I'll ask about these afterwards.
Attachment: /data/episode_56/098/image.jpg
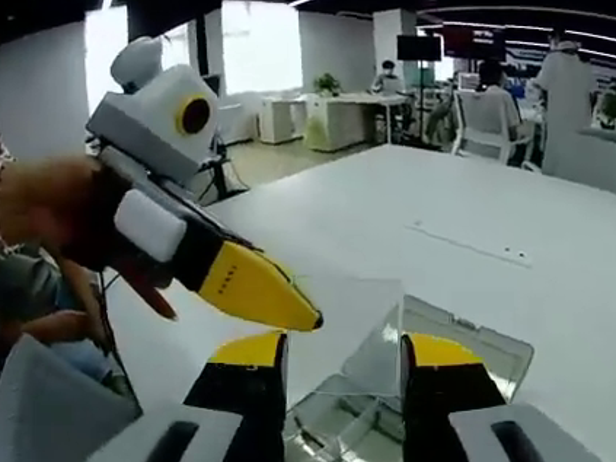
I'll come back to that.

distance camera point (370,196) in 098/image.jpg 0.791 meters
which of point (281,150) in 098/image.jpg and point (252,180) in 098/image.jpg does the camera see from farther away point (281,150) in 098/image.jpg
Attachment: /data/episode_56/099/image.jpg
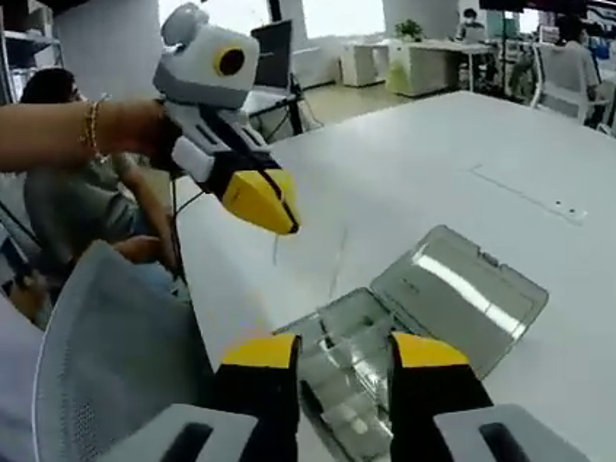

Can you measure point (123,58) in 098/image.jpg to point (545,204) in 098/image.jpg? 0.900 meters
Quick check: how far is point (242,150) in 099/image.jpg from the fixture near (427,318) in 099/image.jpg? 0.233 meters
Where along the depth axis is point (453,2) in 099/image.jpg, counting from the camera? 4.538 meters
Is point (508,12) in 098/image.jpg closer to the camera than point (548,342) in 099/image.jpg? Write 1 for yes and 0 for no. 0
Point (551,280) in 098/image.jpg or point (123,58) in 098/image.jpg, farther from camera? point (551,280) in 098/image.jpg
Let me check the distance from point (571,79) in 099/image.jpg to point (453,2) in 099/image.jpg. 5.148 meters
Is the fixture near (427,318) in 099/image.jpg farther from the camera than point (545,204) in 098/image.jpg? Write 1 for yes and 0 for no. 0
